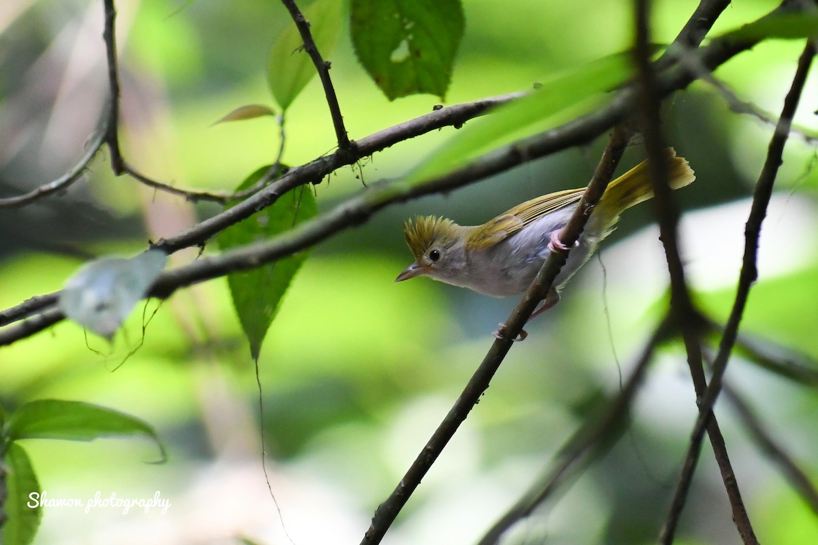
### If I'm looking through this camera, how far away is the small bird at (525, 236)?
Somewhere near 0.348 metres.

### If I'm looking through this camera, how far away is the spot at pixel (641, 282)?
Somewhere near 0.423 metres.

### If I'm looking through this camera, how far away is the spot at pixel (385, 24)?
Somewhere near 0.237 metres.

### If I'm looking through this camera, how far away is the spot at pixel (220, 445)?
Somewhere near 0.441 metres.

